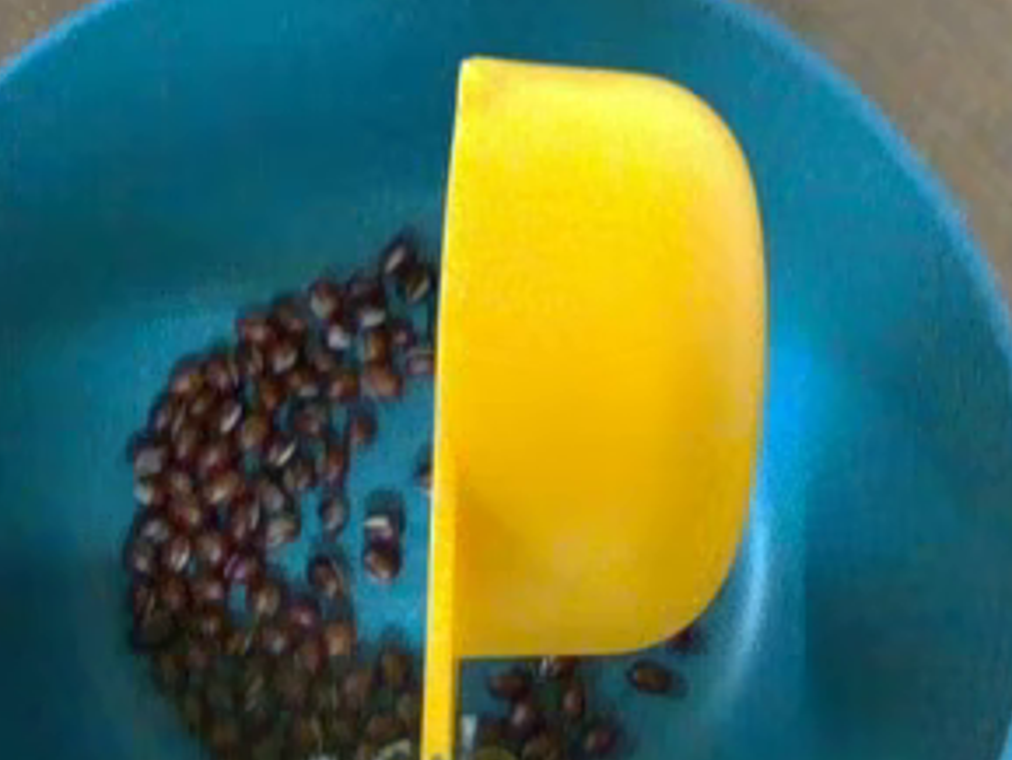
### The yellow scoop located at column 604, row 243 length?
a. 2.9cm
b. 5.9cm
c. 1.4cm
b

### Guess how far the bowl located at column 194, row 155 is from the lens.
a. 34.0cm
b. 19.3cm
b

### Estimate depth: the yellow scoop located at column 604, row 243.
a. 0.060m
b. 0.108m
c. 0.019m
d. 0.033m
b

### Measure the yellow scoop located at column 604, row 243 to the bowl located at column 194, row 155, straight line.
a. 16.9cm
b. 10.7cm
b

